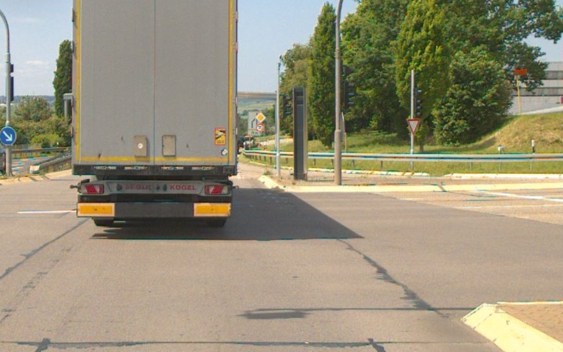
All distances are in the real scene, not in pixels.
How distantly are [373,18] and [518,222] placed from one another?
49.9 meters

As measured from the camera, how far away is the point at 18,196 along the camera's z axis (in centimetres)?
2761

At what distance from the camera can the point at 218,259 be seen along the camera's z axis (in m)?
13.5

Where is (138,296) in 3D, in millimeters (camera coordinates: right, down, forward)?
(-1415, 1140, 10177)

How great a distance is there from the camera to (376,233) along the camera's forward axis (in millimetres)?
18244

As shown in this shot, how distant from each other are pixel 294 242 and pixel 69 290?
5.95m

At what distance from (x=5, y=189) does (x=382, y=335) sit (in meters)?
24.5

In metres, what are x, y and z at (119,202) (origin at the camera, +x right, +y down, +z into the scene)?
(-2.55, 0.40, 16.15)

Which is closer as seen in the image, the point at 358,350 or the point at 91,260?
the point at 358,350

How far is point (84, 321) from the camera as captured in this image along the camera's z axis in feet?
28.8

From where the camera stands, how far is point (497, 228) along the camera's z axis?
19.3 metres

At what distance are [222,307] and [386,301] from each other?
1647mm

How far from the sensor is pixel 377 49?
67.5 metres

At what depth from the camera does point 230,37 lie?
15.0 m

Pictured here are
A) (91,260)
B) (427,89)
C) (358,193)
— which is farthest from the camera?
(427,89)

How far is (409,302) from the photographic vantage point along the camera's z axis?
1013 cm

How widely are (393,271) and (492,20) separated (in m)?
59.4

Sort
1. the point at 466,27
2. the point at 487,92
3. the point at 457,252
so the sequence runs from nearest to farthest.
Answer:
1. the point at 457,252
2. the point at 487,92
3. the point at 466,27

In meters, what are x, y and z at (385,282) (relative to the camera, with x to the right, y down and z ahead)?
(1.13, 1.11, 11.42)

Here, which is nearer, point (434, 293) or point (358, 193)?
point (434, 293)

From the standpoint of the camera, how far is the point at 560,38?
67769mm

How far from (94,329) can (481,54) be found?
177ft
